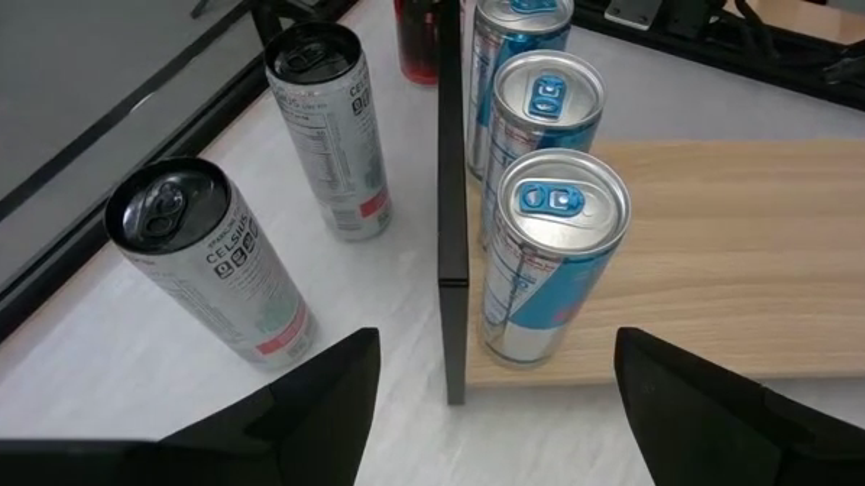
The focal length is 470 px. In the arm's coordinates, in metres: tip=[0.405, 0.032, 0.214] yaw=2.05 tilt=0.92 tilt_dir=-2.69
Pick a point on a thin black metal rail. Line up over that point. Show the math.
Thin black metal rail: at (450, 203)
Going straight down, the gripper lands at: (457, 483)
Offset right in the picture ≈ -0.009 m
Offset up in the picture ≈ 0.074 m
Picture right, in the arm's axes = (cos(yaw), sin(yaw)) = (cos(2.05), sin(2.05)) = (-0.461, 0.887)
Picture up, in the arm's axes = (-sin(yaw), cos(yaw)) = (-0.887, -0.461)
Move = offset right × picture right + offset up × picture up = -0.009 × (-0.461, 0.887) + 0.074 × (-0.887, -0.461) = (-0.061, -0.042) m
Target = tip + move = (0.405, 0.032) + (-0.061, -0.042) = (0.344, -0.010) m
Length of the move = √((-0.061)² + (-0.042)²) = 0.074 m
Lined up before the move (within 0.02 m)? 0.074 ≥ 0.02, so no
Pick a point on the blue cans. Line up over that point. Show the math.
Blue cans: at (553, 253)
Going straight down, the gripper lands at: (457, 483)
Offset right in the picture ≈ 0.030 m
Offset up in the picture ≈ 0.055 m
Picture right, in the arm's axes = (cos(yaw), sin(yaw)) = (cos(2.05), sin(2.05)) = (-0.461, 0.887)
Picture up, in the arm's axes = (-sin(yaw), cos(yaw)) = (-0.887, -0.461)
Move = offset right × picture right + offset up × picture up = 0.030 × (-0.461, 0.887) + 0.055 × (-0.887, -0.461) = (-0.063, 0.001) m
Target = tip + move = (0.405, 0.032) + (-0.063, 0.001) = (0.342, 0.033) m
Length of the move = √((-0.063)² + 0.001²) = 0.063 m
Lined up before the move (within 0.02 m)? 0.063 ≥ 0.02, so no
